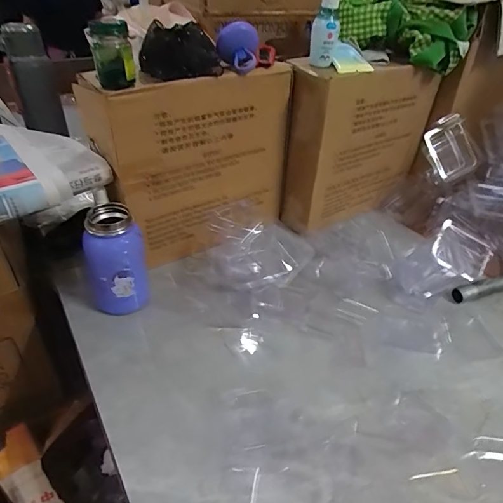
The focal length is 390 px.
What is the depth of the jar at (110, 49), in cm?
43.5
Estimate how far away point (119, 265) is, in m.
0.48
